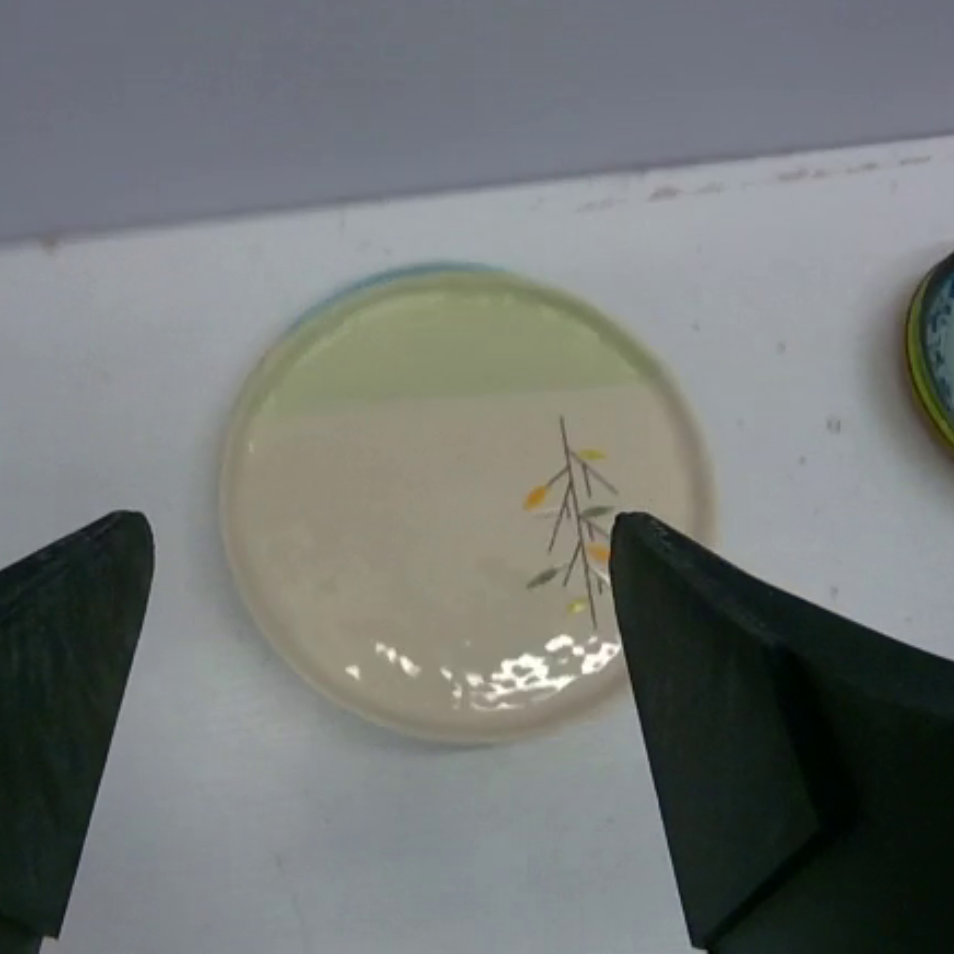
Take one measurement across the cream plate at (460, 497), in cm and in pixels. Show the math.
Physical size ~ 23.0 cm
Opposite edges: (335, 699), (570, 299)
Size in the image = sqrt((570 - 335)**2 + (699 - 299)**2) = 464 px
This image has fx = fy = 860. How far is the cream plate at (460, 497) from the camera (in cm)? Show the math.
Depth = focal length * physical size / size in the image = 860 * 23.0 / 464 = 42.6 cm
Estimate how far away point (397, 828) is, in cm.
35.8
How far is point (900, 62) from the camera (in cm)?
42.6
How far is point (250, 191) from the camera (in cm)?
43.4
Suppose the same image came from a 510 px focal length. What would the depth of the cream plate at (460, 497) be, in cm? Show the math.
Depth = focal length * physical size / size in the image = 510 * 23.0 / 464 = 25.3 cm
